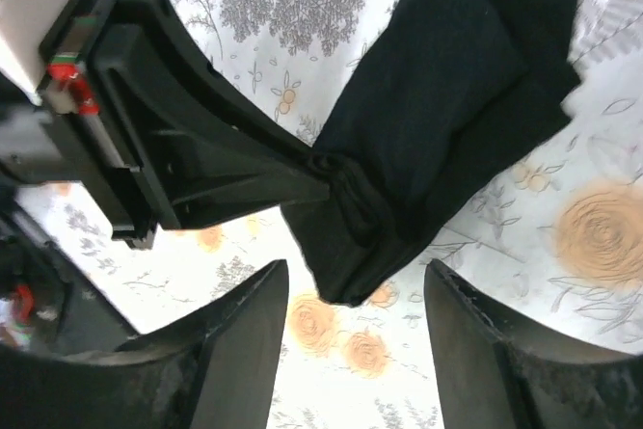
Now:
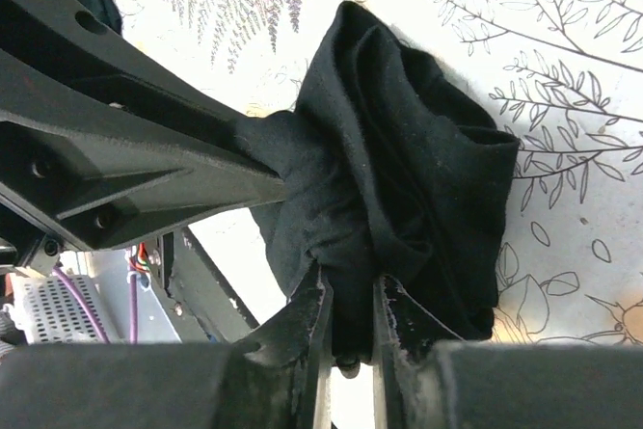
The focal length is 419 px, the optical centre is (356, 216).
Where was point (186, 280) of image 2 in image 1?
[80, 331]
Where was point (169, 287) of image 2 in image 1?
[57, 341]
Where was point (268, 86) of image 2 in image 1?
hidden
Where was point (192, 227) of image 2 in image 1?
[102, 280]
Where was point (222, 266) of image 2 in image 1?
[125, 310]
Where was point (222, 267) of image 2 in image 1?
[125, 311]
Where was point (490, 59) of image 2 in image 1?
hidden
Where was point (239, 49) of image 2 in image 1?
hidden
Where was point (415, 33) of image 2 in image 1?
hidden
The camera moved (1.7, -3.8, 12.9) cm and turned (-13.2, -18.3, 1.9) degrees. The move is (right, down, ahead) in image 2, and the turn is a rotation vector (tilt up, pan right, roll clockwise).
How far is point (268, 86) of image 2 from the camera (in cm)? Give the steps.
Same point in image 1: hidden, so can't triangulate
Depth by eye ≈ 19.6 cm
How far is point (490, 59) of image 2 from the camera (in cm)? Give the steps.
Same point in image 1: hidden, so can't triangulate
Depth by eye ≈ 11.3 cm
